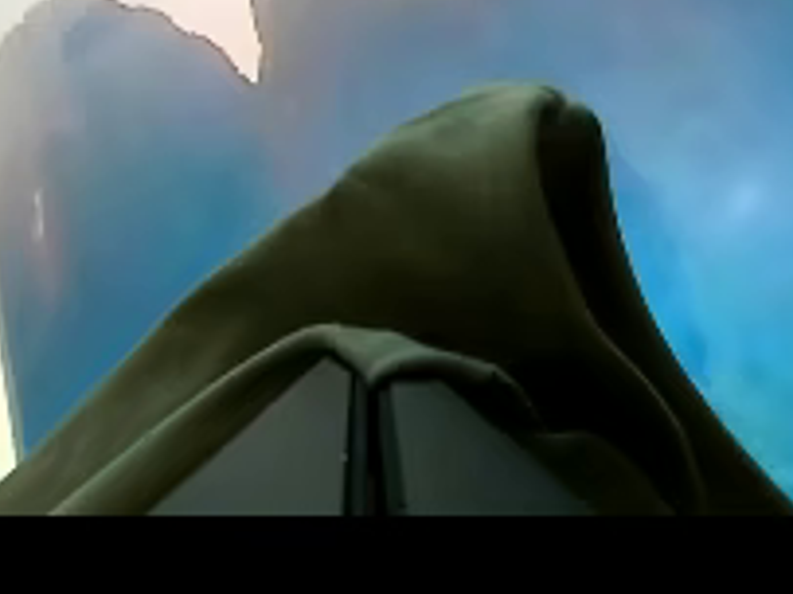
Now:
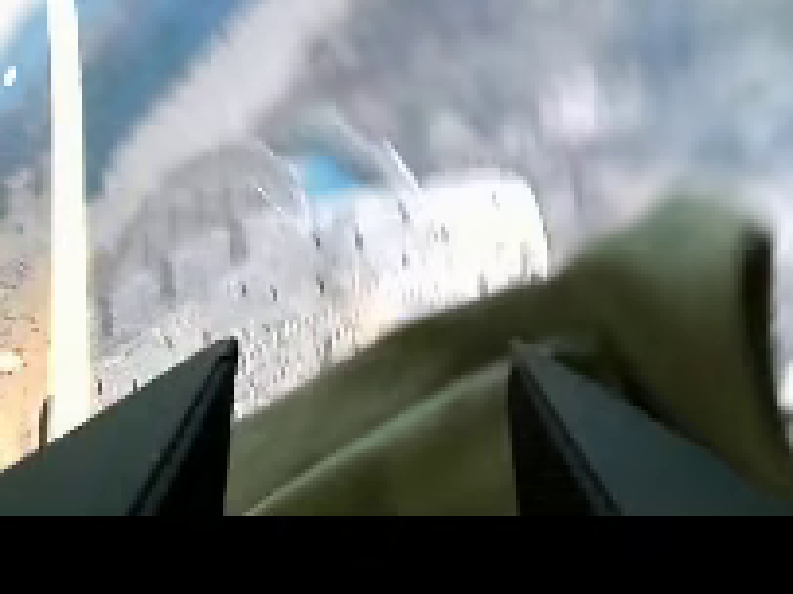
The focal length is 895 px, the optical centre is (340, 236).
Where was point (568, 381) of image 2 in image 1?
on the gripper
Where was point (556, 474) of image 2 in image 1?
on the gripper
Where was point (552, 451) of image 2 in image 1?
on the gripper
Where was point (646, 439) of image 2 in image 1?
on the gripper
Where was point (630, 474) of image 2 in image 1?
on the gripper
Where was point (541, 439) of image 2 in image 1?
on the gripper
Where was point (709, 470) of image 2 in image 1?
on the gripper
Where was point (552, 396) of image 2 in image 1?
on the gripper
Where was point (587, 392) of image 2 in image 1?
on the gripper
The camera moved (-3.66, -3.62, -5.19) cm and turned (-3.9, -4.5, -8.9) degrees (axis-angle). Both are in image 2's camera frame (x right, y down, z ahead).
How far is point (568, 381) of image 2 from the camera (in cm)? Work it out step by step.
Match in image 1: it moves with the camera, so can't triangulate
Depth by eye ~ 14.7 cm
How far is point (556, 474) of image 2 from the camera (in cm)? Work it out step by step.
Match in image 1: it moves with the camera, so can't triangulate
Depth by eye ~ 13.9 cm
